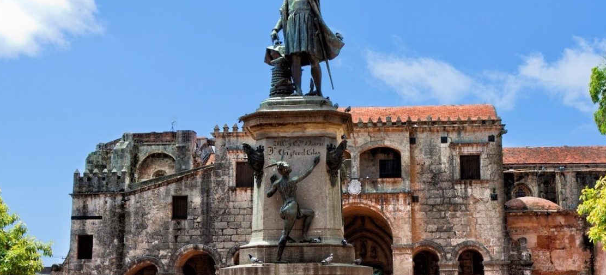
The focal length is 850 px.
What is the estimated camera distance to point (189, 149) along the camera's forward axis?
46.2 metres

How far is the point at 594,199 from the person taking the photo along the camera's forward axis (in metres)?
27.6

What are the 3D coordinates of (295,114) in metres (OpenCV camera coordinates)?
(-0.11, -0.32, 11.86)

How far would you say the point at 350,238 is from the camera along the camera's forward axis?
3992cm

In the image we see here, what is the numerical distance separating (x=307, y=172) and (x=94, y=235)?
28.7 m

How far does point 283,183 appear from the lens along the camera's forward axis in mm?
11573

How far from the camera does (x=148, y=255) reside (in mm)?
37971

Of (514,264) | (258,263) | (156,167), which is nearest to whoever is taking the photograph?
(258,263)

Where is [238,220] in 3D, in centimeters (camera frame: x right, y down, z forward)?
(-286, 368, 3783)

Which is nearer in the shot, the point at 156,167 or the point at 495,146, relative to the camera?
the point at 495,146

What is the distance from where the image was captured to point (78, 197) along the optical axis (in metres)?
38.8

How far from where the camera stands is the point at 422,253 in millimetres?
38755

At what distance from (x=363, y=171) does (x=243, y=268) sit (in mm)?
26813

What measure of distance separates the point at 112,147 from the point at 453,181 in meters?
21.7

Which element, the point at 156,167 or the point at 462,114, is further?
the point at 156,167

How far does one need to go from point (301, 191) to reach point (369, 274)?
1462 millimetres

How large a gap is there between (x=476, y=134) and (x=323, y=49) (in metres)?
25.5

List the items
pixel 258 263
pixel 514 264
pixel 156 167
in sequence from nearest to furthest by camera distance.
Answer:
pixel 258 263
pixel 514 264
pixel 156 167

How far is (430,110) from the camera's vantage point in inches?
1604

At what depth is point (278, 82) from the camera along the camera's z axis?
1261cm

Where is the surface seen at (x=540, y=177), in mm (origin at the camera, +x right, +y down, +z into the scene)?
(12420, 2067, 44621)

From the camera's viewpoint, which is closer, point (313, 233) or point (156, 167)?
point (313, 233)

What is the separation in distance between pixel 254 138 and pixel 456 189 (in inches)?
999
